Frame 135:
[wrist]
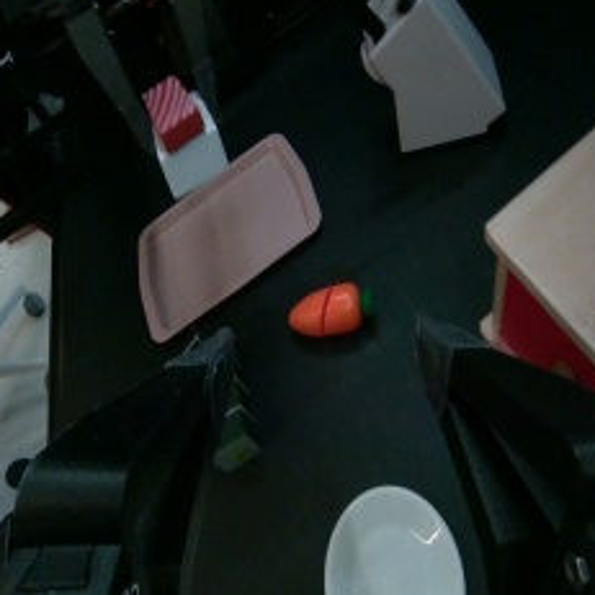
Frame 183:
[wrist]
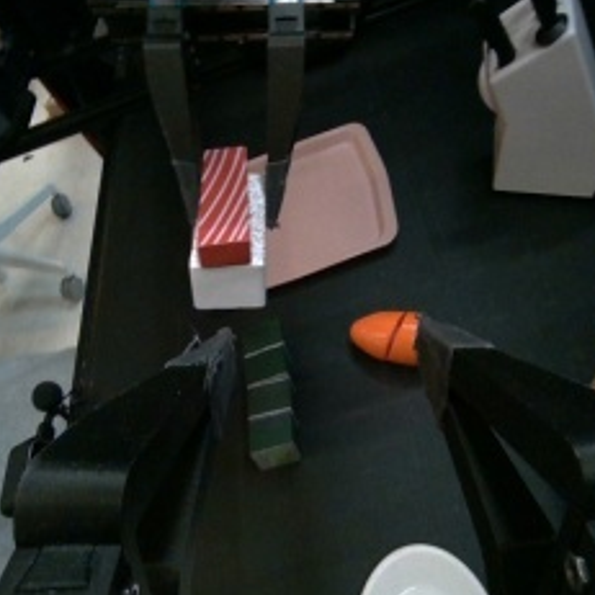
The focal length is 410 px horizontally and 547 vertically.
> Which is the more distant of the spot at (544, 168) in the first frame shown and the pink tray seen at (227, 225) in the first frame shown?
pink tray seen at (227, 225) in the first frame shown
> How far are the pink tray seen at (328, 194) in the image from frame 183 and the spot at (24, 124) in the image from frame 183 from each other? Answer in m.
0.558
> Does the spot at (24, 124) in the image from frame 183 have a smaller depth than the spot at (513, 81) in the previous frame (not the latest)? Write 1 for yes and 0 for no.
0
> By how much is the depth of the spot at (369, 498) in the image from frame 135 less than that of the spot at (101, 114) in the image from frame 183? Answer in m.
0.349
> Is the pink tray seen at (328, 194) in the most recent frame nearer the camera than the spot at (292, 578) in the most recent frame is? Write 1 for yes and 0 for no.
0
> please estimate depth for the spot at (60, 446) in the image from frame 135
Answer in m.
0.079
